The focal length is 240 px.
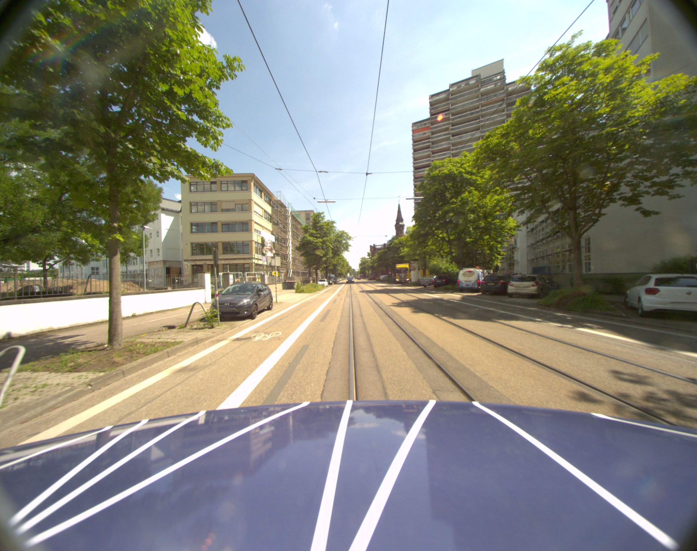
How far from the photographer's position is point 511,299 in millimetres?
15320

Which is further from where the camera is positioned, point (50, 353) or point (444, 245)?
point (444, 245)

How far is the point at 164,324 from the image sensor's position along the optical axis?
918 centimetres

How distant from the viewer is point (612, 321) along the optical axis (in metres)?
8.03

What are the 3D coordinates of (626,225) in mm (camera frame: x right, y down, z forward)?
(19667, -3774, 17396)

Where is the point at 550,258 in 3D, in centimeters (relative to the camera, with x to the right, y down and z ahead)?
(2301, -223, 2812)

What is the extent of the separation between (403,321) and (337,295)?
1407cm

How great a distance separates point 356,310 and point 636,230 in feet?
69.3

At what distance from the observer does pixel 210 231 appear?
47.7 m

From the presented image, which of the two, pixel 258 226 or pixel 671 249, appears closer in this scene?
pixel 671 249

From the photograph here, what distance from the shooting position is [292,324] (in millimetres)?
8979

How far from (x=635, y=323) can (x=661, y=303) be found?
850 mm

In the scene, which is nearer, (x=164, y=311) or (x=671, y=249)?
(x=164, y=311)

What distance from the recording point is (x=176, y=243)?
5489 centimetres

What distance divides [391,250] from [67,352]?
5348cm

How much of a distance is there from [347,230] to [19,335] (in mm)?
44668

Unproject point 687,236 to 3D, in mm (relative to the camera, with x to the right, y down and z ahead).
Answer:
(22224, -2774, 16114)

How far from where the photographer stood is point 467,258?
29.4 m

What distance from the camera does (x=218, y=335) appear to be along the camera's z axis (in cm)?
762

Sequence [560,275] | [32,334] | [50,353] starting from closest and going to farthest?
[50,353] → [32,334] → [560,275]

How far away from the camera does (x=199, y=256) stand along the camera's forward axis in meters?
45.7

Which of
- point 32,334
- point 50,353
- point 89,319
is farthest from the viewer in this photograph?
point 89,319

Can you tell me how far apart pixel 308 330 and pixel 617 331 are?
8990 mm
